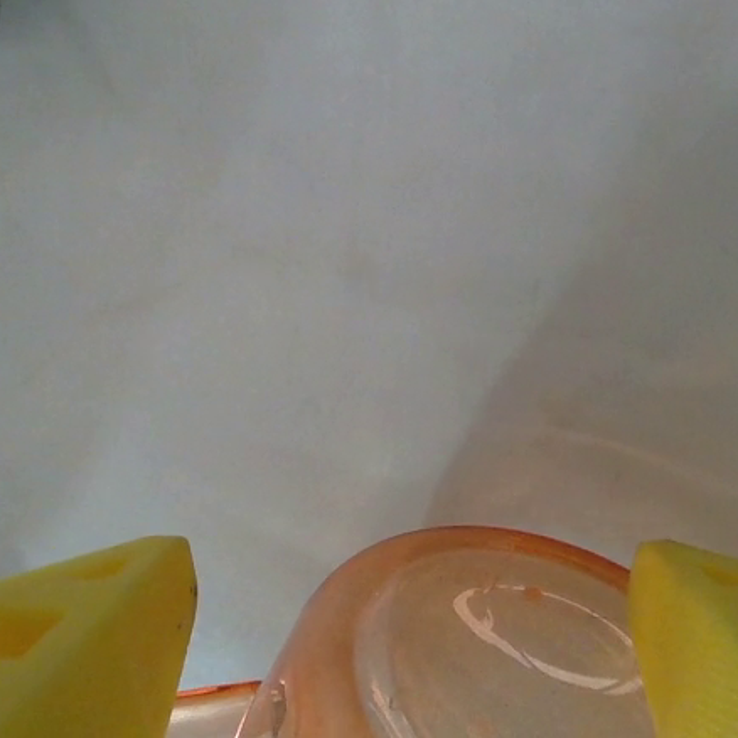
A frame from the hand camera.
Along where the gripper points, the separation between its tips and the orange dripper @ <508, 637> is 0.020 m.
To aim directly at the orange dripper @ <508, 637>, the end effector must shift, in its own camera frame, down.
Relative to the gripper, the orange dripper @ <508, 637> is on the right.
